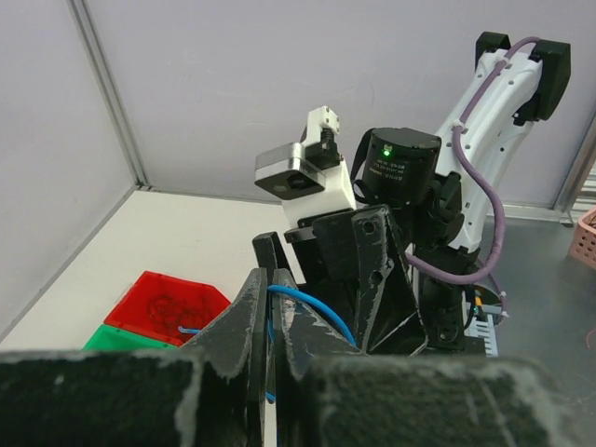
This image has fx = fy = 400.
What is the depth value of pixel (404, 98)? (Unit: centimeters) Around 81.0cm.
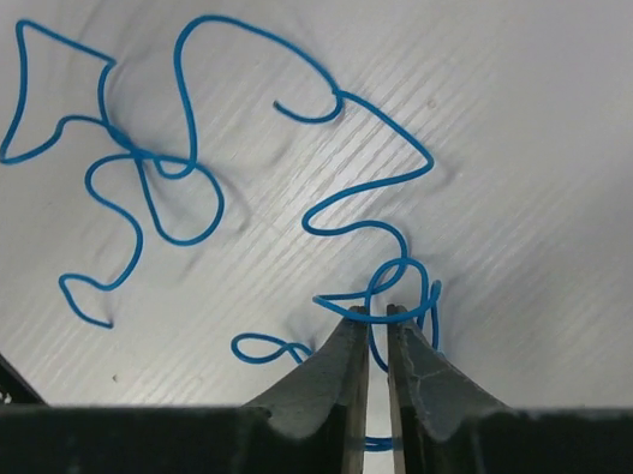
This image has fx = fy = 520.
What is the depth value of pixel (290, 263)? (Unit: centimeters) Around 17.4cm.
